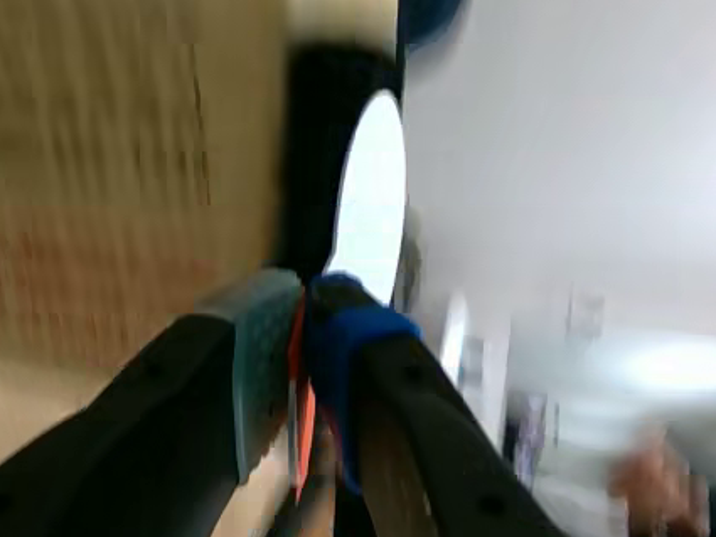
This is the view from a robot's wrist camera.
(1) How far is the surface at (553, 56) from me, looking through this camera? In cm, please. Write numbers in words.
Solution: One hundred thirty-four centimetres.
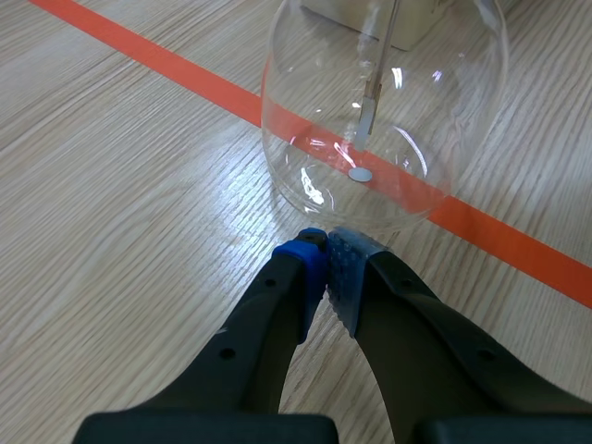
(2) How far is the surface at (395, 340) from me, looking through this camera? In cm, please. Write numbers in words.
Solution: Eleven centimetres.
